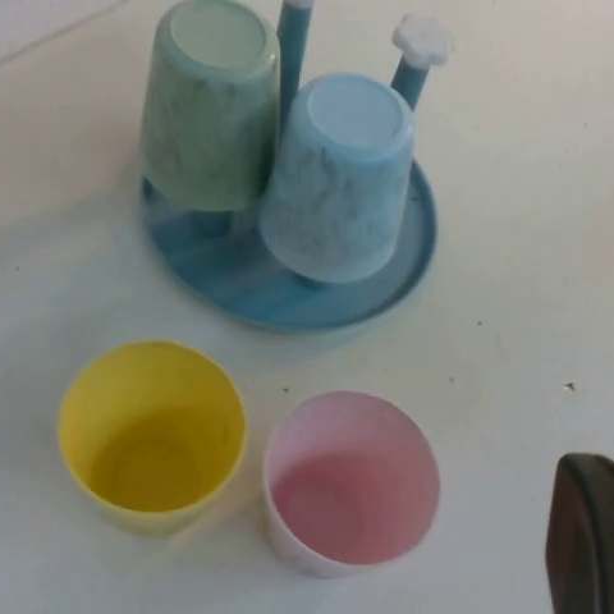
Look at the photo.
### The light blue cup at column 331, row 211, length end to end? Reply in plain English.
End to end, the light blue cup at column 331, row 211 spans about 114 millimetres.

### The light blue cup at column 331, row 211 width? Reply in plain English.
The span of the light blue cup at column 331, row 211 from edge to edge is 70 millimetres.

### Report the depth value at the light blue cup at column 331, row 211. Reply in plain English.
The light blue cup at column 331, row 211 sits 396 millimetres from the camera.

